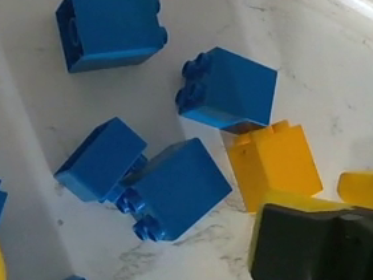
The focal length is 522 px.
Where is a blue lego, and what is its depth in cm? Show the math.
Position in the image: (110, 25)
Edge pixels: (60, 32), (157, 20)
Size in the image = √((157 - 60)² + (32 - 20)²) = 98 px
True size ≈ 4.7 cm
Distance from the camera = focal length × true size / size in the image = 522 × 4.7 / 98 = 25.0 cm
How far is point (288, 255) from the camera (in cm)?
21.1
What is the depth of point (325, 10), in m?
0.351
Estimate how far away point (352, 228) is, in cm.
19.5
